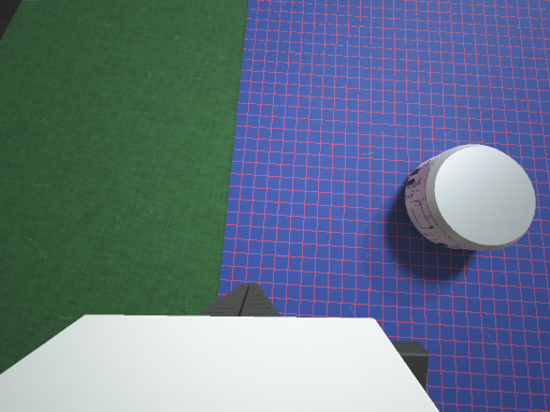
How far does the camera sit from the can at (471, 199)? Roughly is fine. Write numbers in words.
Answer: One hundred sixty millimetres.
How far does the camera sit from the spot at (125, 126)? Roughly is fine. Write numbers in words.
Answer: Two hundred five millimetres.
How far does the camera sit from the spot at (494, 75)? Roughly is fine. Write numbers in words.
Answer: Two hundred fourteen millimetres.
How far does the camera sit from the spot at (309, 128)? Roughly is fine. Write numbers in words.
Answer: Two hundred five millimetres.
How far does the camera sit from the spot at (181, 32)? Roughly is fine. Write numbers in words.
Answer: Two hundred twenty millimetres.
How far does the camera sit from the spot at (420, 194)? Roughly is fine. Write numbers in words.
Answer: One hundred seventy-one millimetres.
